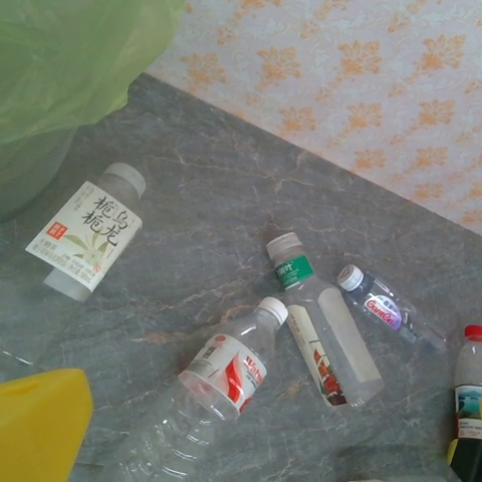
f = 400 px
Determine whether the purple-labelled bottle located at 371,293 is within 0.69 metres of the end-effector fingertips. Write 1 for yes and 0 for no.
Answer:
1
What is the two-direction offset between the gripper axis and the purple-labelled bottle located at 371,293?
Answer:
right: 0.108 metres, then down: 0.205 metres
